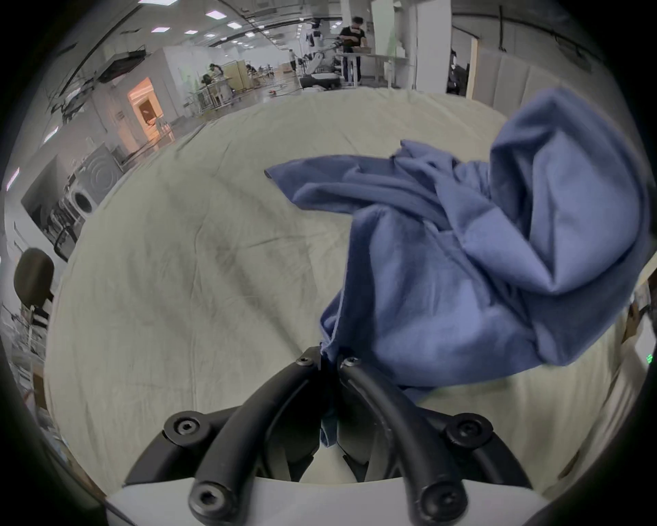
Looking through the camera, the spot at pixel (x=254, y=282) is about 15.1 cm away.
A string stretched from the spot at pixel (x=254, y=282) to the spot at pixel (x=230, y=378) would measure 7.8 cm.
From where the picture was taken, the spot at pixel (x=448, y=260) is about 12.5 cm away.
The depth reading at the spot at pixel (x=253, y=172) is 24.2 cm.
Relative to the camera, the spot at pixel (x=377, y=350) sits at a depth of 10.8 cm.
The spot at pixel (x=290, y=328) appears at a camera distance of 12.9 cm.
